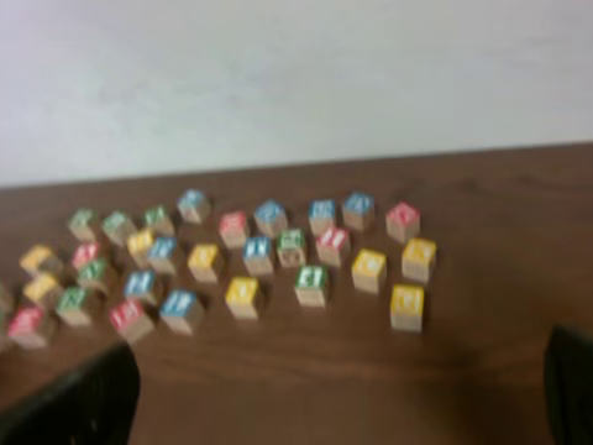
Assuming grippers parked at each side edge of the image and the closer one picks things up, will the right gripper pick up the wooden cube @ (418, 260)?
yes
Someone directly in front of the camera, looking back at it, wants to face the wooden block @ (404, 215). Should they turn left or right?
left
